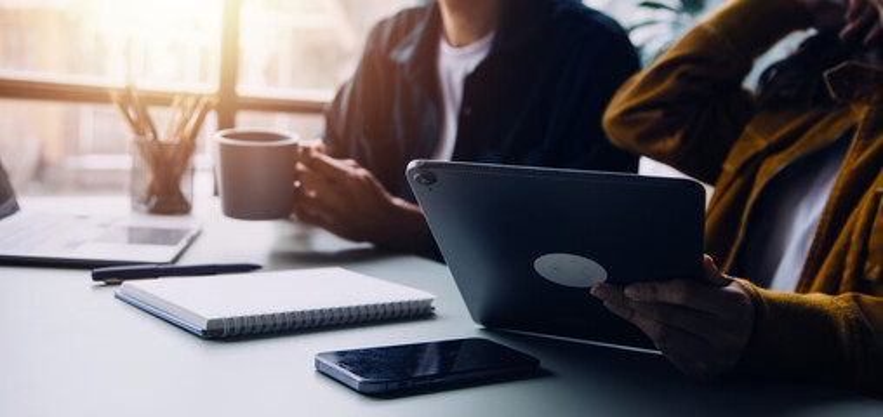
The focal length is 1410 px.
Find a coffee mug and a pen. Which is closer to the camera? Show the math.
Coffee mug: at (256, 172), depth ≈ 138.7 cm
Pen: at (165, 271), depth ≈ 117.3 cm
Comparison: 117.3 < 138.7
Closer: pen
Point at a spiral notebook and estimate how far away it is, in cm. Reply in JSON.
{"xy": [273, 299], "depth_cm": 106.9}
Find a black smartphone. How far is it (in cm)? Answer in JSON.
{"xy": [424, 365], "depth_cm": 94.5}
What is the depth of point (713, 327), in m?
0.978
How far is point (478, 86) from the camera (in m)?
1.698
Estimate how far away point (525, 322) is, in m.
1.070
